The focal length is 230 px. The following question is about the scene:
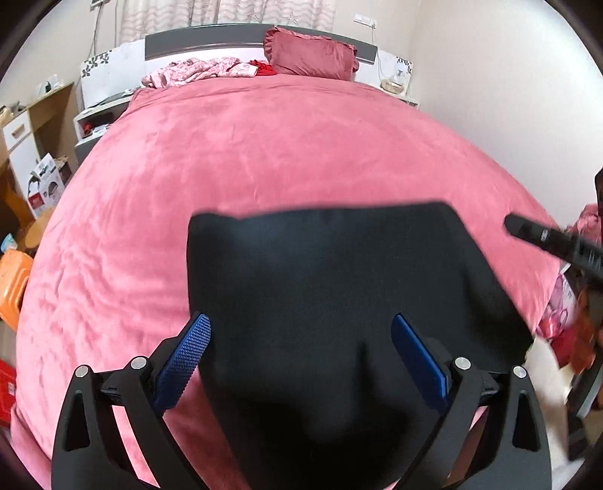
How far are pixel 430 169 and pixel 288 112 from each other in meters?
0.39

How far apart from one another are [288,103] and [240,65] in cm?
76.7

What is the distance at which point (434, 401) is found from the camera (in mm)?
60

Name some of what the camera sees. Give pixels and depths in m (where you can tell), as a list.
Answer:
- crumpled pink floral garment (196, 72): 0.905 m
- pink bed cover (264, 158): 0.352 m
- black pants (332, 287)
- dark pink pillow (313, 57): 1.212 m

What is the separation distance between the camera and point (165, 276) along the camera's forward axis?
0.20 m

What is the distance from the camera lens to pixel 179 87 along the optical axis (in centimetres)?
77.9

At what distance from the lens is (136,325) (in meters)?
0.17

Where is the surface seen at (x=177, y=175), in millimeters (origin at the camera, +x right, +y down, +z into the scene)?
(-186, -114, 300)

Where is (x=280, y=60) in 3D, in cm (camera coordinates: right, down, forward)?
(-14.6, -129.5, 118.2)

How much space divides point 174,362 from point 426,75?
2.53 meters

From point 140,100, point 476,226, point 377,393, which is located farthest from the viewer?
point 140,100

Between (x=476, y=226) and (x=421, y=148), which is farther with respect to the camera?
(x=421, y=148)

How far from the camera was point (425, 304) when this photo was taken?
193mm

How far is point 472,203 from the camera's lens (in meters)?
0.40

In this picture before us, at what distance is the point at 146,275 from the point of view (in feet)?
0.64

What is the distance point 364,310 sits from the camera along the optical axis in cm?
17.8

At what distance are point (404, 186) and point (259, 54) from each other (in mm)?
1579

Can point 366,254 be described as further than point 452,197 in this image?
No
